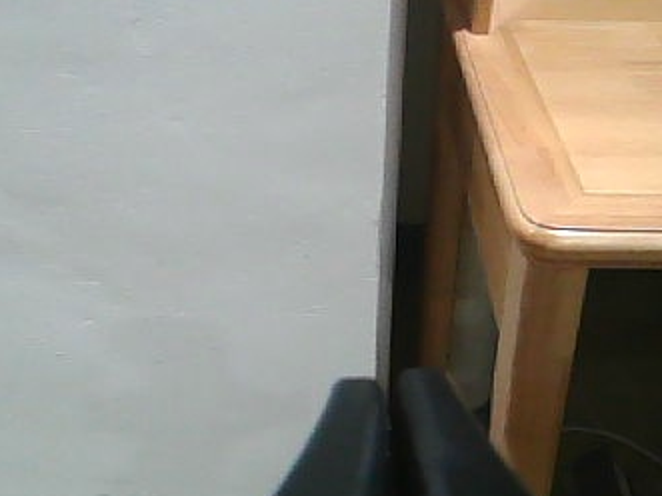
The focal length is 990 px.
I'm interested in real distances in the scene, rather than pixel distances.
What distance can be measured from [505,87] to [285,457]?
483 mm

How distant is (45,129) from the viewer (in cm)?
81.8

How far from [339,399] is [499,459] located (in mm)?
22

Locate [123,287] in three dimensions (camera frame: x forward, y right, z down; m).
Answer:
(0.902, -0.185, 0.035)

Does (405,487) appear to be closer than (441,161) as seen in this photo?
Yes

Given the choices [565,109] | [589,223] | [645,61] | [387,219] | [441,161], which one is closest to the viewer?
[589,223]

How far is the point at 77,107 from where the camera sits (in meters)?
0.808

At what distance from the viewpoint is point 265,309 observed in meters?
0.918

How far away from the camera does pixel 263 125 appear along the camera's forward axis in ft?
2.685

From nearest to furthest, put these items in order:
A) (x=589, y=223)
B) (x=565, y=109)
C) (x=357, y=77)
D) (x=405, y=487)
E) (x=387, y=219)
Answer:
(x=405, y=487)
(x=589, y=223)
(x=565, y=109)
(x=357, y=77)
(x=387, y=219)

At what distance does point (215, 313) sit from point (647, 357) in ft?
3.035

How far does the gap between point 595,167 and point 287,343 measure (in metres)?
0.417

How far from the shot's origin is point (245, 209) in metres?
0.861

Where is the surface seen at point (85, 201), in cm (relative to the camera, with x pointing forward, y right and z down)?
(85.5, -20.8, -4.0)

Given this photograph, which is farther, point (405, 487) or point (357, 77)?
point (357, 77)

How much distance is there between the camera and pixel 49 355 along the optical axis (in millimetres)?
941

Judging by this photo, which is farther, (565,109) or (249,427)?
(249,427)

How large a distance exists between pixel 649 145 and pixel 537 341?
14.8 cm

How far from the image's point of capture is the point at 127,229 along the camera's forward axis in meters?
0.871

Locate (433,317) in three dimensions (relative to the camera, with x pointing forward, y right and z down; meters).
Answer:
(1.089, 0.112, 0.076)

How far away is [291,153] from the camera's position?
831 mm

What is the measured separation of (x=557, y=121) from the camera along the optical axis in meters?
0.653
